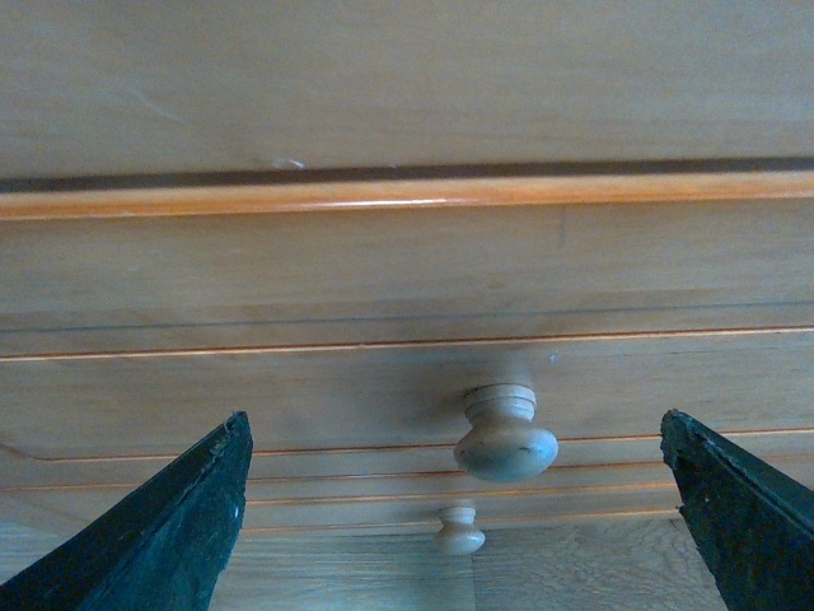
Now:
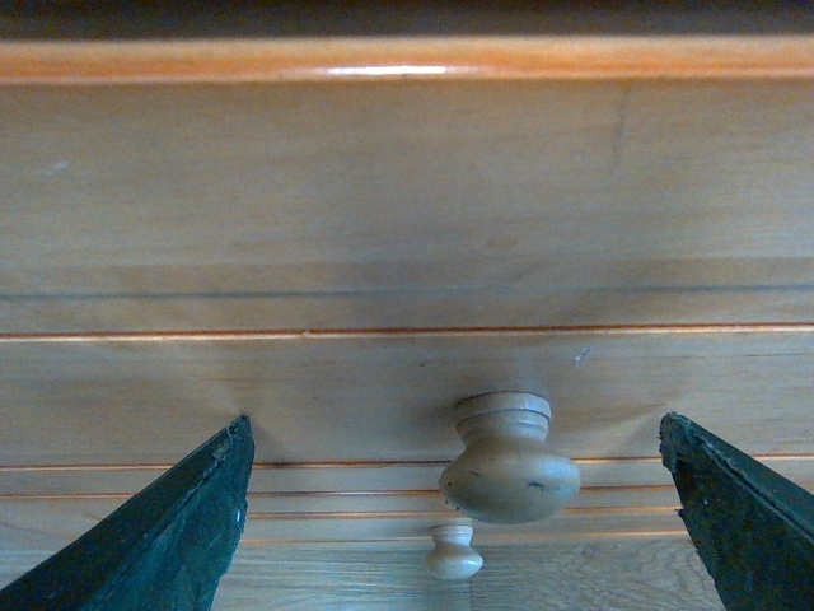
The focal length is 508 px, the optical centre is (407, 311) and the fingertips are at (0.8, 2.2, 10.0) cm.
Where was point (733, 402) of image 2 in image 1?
[670, 389]
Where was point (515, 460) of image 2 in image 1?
[509, 431]
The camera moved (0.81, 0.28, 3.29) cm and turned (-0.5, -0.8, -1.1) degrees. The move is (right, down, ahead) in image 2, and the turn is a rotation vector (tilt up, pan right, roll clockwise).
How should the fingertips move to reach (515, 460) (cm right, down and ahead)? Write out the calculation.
In image 1: (509, 431)
Lens distortion: small
Without the rotation = (509, 431) rotated by (0.5, 0.8, 1.1) degrees = (514, 429)
Shift in y = 429 − 460 = -31 px
Pixels from centre = 429 − 311 = 118 px
Depth = (focal length × move down − pixels from centre × move ahead) / shift = (508 × 0.28 − 118 × 3.29) / (-31) = (142.24 − 388.22) / (-31) = -245.98 / (-31) = 7.9 cm
Right of the camera = (x − centre x) × depth / focal length = (515 − 407) × 7.9 / 508 = 1.7 cm
Down from the camera = (y − centre y) × depth / focal length = (460 − 311) × 7.9 / 508 = 2.3 cm
Offset = (right, down, depth) − fingertips = (1.7, 2.3, 7.9) − (0.8, 2.2, 10.0) = (0.9, 0.1, -2.1) cm
Between the fingers? yes
